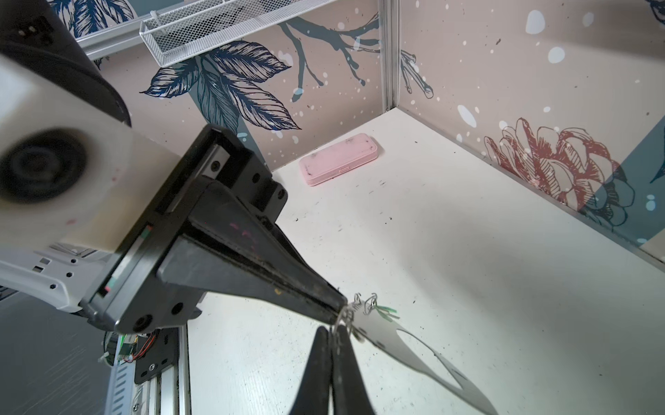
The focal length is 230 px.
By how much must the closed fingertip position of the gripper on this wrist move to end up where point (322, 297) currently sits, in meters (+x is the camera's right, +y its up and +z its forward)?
(-0.004, 0.012, 0.010)

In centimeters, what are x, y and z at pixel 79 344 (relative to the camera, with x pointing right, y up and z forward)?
(-50.5, -26.2, 46.9)

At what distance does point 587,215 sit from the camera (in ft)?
1.417

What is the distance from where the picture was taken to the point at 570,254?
1.253ft

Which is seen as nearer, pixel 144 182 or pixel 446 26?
pixel 144 182

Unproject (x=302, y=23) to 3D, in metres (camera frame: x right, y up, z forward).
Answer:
(-0.069, 0.407, 0.561)

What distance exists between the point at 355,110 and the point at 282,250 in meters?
0.735

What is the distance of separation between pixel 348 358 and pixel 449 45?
657mm

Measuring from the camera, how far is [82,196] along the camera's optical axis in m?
0.066

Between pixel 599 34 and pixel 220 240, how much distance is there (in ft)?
1.775

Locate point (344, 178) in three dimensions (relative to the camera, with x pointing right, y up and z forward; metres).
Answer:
(0.036, 0.063, 0.598)

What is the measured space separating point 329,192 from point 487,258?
0.347 m

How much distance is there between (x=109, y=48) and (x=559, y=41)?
0.766 m

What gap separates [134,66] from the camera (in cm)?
47.5

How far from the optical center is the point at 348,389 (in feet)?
0.210

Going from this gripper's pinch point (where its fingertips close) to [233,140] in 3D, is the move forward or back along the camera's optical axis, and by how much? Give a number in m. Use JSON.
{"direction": "forward", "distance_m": 0.038}

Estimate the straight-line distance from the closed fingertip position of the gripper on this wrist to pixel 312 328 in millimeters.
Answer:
335

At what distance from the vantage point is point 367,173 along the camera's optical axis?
59.3 centimetres

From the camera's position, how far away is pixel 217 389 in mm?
370

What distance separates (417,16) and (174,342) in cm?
84.2

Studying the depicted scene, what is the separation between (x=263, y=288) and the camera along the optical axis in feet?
0.339

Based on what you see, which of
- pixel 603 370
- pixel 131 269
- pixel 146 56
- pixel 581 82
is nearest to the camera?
pixel 131 269

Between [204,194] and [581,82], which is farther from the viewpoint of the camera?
[581,82]

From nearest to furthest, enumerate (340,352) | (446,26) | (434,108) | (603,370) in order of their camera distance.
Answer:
(340,352)
(603,370)
(446,26)
(434,108)

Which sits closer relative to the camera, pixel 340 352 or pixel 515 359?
pixel 340 352

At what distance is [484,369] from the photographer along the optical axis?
0.318 meters

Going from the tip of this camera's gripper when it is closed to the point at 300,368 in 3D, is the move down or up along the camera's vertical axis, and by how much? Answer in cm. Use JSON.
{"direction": "down", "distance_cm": 18.8}
